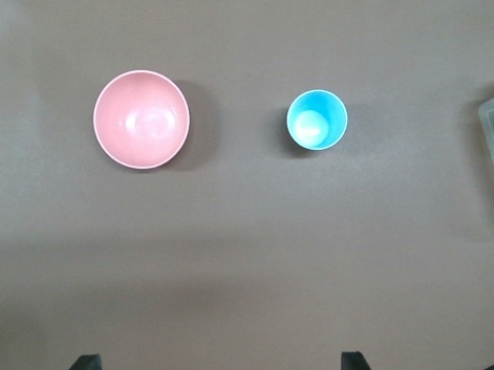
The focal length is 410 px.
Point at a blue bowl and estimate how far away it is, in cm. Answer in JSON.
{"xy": [316, 114], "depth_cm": 58.3}
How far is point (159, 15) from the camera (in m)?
0.599
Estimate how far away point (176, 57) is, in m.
0.602
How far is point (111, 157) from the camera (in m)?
0.575
